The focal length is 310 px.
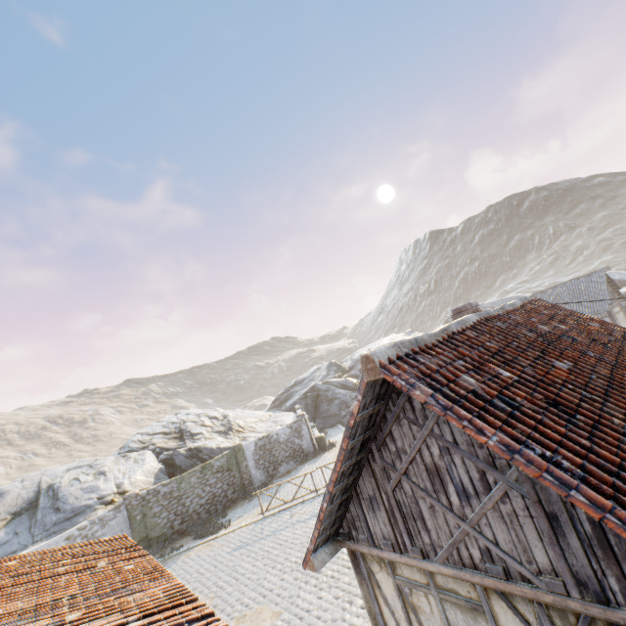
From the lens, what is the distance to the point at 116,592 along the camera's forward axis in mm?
5914

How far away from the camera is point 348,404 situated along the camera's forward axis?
33.0 m

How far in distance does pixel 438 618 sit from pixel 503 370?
3.87 m

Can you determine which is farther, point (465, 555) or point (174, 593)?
point (174, 593)

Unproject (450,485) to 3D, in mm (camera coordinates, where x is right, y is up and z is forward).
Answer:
(1746, -2193, 3977)

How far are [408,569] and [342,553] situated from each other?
277 inches

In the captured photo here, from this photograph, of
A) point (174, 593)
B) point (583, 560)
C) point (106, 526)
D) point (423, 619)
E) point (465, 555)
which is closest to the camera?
point (583, 560)

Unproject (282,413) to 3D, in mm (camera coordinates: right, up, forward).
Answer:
(-3599, -11711, 36562)

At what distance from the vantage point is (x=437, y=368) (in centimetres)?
386

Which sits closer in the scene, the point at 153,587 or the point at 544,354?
the point at 544,354

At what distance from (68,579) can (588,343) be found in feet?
38.4

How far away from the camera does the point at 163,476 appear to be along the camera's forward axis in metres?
20.8

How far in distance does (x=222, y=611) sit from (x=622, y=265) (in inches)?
3134

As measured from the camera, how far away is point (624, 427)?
137 inches

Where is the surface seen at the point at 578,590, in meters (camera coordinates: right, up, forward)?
(2.63, -2.75, 3.10)

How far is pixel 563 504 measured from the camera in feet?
10.2

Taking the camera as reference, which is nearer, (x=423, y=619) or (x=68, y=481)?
(x=423, y=619)

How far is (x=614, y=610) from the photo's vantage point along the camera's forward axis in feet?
9.50

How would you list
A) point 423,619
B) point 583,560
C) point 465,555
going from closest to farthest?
point 583,560
point 465,555
point 423,619

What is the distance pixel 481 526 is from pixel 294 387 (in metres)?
41.0

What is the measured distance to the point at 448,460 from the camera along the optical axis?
3.95m

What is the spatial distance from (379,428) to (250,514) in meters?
15.9

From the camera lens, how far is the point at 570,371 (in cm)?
466
